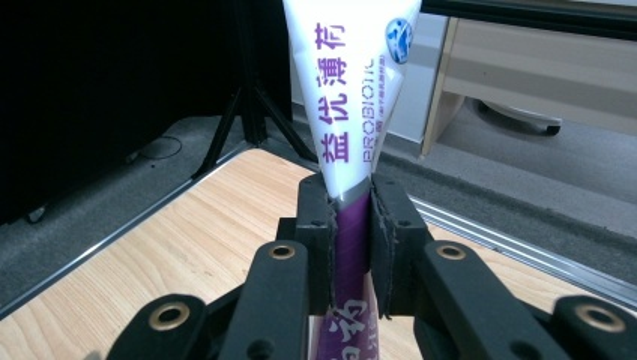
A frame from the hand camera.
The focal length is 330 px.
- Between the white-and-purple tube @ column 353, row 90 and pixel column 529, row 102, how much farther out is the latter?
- ~1.05 metres
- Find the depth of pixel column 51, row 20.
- ~1.07 metres
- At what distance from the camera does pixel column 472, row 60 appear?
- ~1.16 metres
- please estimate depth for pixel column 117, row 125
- ~1.41 metres
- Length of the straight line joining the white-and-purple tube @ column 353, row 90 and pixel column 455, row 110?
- ~1.80 metres
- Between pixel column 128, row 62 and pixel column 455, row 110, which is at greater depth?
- Pixel column 455, row 110
